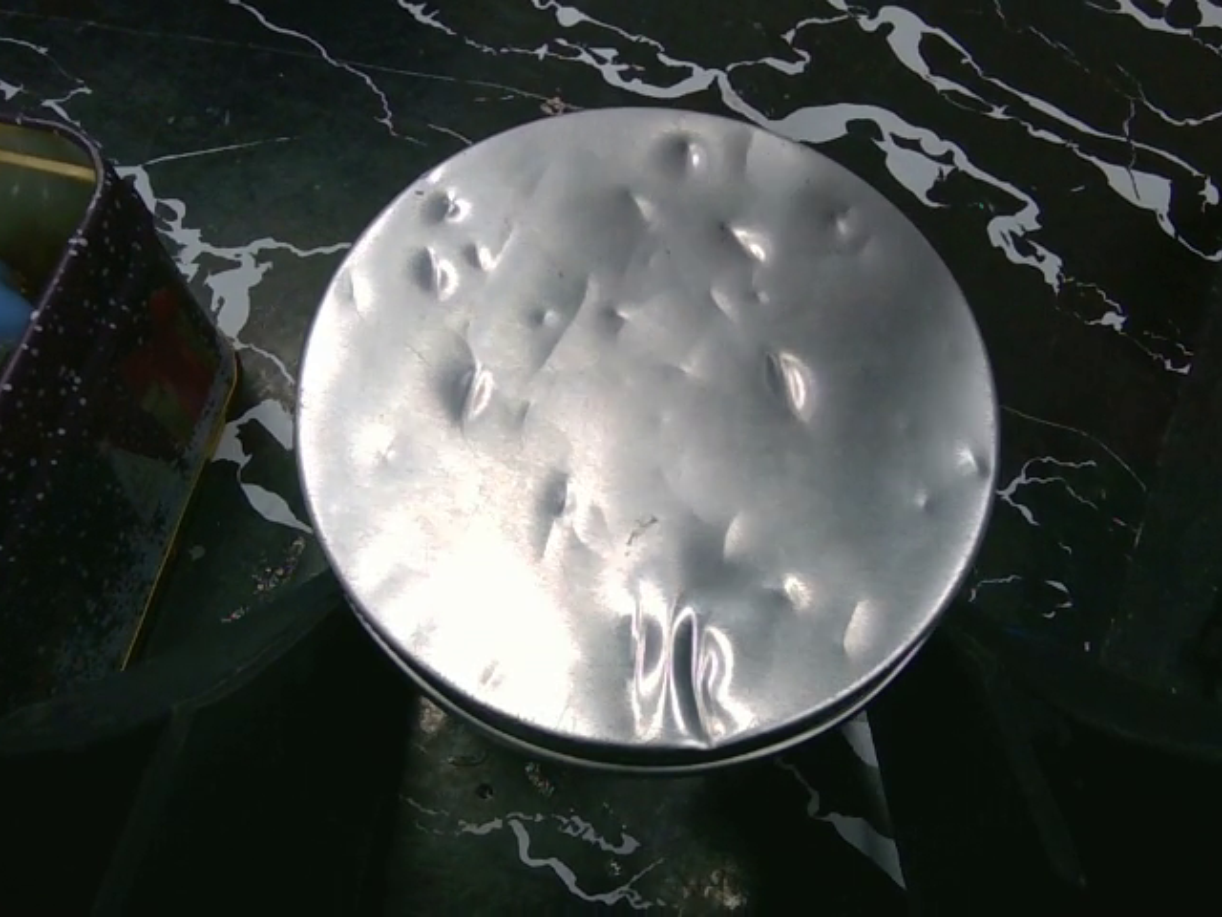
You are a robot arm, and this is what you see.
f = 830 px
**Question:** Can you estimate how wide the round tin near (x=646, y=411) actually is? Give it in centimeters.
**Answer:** approximately 7.6 cm

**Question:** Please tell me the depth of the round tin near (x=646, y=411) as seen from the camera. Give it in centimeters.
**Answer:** approximately 9.1 cm

